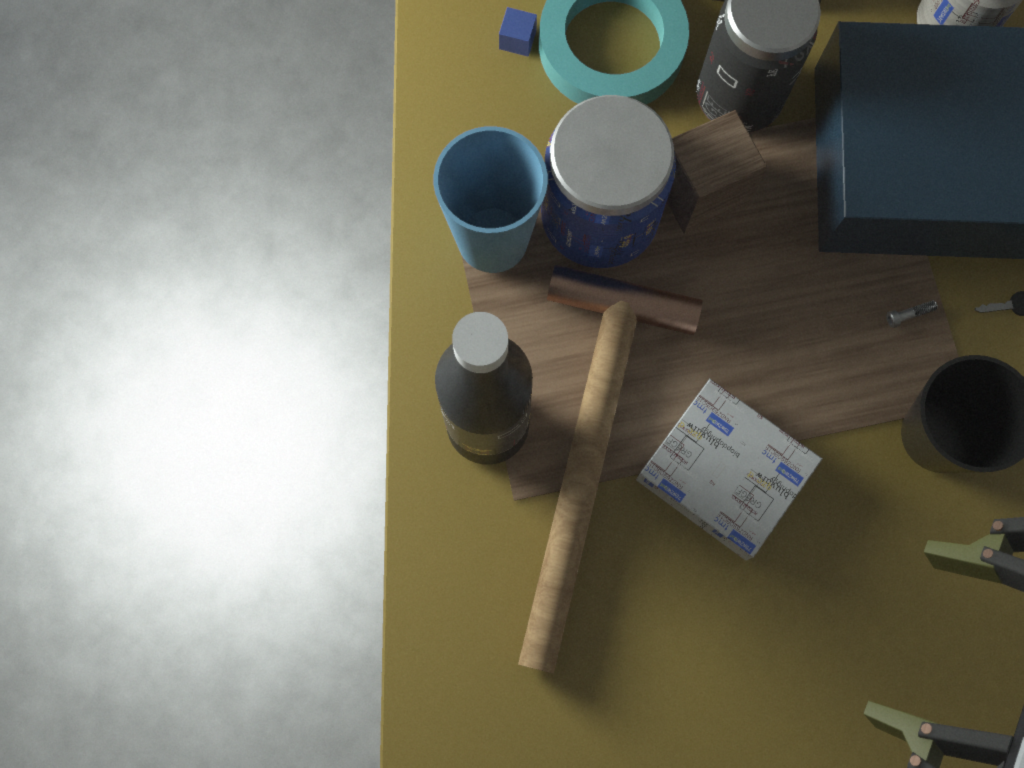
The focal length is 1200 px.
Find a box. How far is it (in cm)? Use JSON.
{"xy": [729, 470], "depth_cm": 83.2}
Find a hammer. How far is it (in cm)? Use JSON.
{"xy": [591, 436], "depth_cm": 84.1}
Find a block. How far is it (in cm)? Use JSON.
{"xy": [714, 171], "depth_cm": 83.6}
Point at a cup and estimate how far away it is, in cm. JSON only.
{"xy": [491, 195], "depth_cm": 88.3}
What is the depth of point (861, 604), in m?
0.841
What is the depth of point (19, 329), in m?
1.796
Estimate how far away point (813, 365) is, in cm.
87.9
